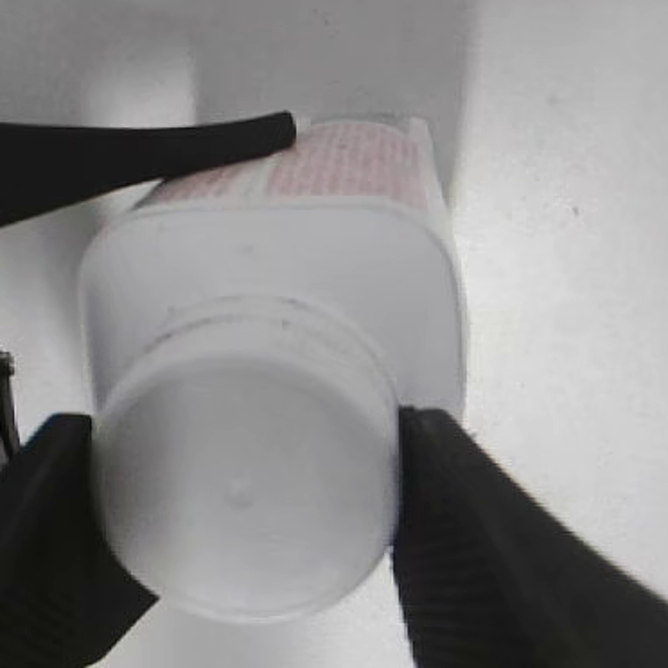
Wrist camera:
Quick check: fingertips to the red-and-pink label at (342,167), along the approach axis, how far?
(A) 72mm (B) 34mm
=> B
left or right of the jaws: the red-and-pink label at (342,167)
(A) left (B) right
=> B
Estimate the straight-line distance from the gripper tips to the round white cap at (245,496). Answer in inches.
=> 0.6in
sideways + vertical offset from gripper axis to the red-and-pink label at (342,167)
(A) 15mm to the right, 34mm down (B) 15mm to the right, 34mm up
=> B
